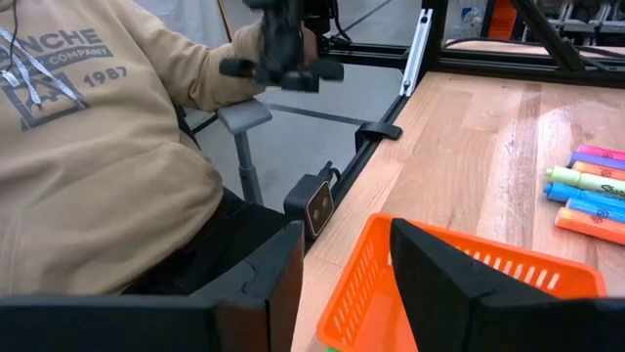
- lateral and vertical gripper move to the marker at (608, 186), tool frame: Right by 27.2 cm / down by 5.7 cm.
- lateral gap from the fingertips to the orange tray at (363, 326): Right by 2.8 cm.
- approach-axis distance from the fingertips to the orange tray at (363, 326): 9.3 cm.
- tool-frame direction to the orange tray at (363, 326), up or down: Down.
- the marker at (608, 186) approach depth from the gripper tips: 18.3 cm.
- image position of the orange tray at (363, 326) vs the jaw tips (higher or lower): Lower.
